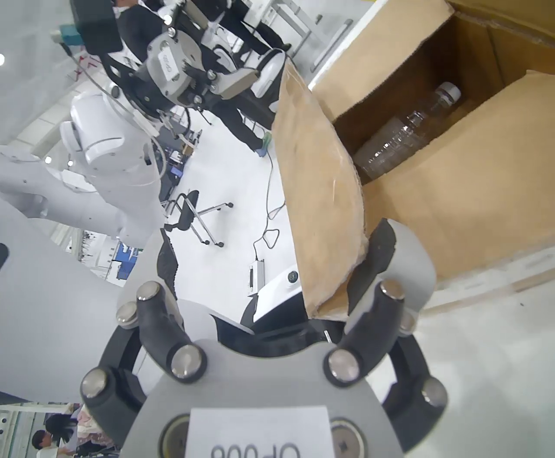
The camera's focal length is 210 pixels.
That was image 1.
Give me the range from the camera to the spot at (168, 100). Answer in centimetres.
26.1
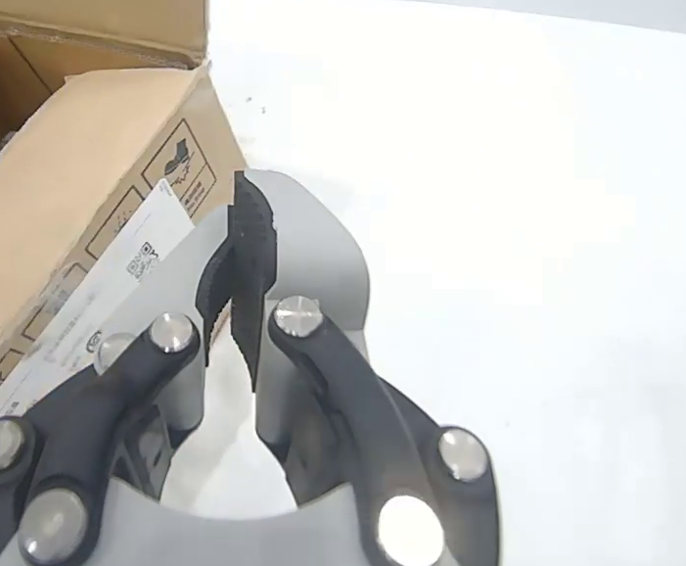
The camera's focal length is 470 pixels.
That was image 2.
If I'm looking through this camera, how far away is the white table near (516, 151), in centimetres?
34.1
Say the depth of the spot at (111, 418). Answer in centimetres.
7.0
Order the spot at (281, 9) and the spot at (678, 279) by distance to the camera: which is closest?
spot at (678, 279)
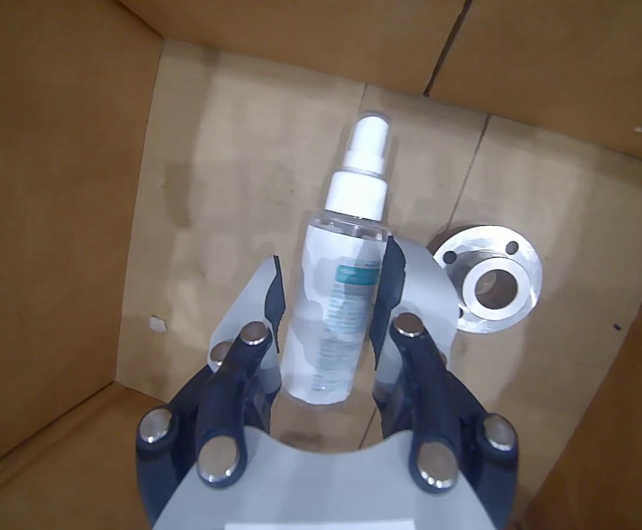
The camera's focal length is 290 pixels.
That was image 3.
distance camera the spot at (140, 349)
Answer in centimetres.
19.2
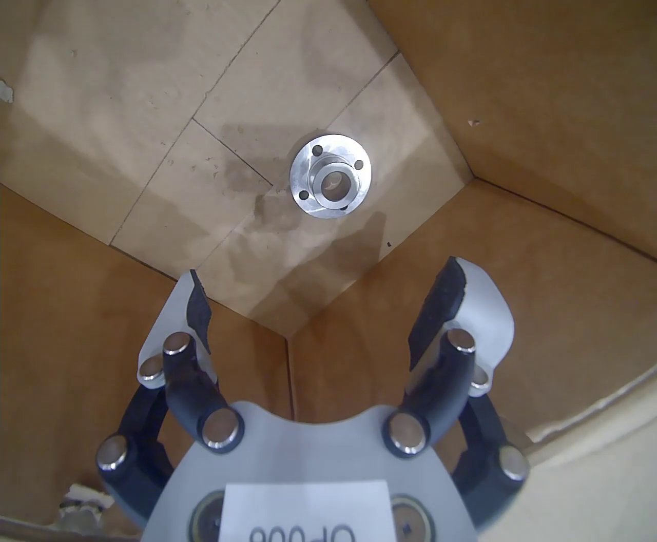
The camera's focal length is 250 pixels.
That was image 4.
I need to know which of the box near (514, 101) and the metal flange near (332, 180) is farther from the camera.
metal flange
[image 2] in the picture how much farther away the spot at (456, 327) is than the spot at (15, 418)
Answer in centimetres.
23.3
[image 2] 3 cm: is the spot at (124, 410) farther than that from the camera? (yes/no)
yes
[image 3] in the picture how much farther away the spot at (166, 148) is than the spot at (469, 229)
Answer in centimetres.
3.0
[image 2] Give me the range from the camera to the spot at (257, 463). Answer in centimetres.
27.9
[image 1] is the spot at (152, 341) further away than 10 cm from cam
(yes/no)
no
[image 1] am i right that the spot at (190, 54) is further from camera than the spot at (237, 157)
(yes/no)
no
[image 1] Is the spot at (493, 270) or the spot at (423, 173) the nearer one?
spot at (493, 270)
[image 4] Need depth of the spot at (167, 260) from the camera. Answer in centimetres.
18.7
